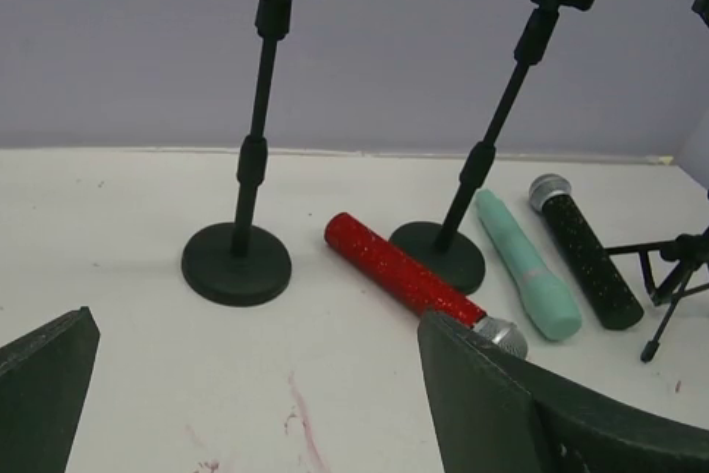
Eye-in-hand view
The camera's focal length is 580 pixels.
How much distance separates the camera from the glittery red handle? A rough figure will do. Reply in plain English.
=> Seen from the camera, the glittery red handle lies at a depth of 23in.
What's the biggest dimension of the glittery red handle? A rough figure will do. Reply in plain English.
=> Taking its longest dimension, the glittery red handle measures about 7in.
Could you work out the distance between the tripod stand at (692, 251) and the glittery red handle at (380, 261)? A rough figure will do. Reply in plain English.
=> The actual distance between the tripod stand at (692, 251) and the glittery red handle at (380, 261) is close to 12in.
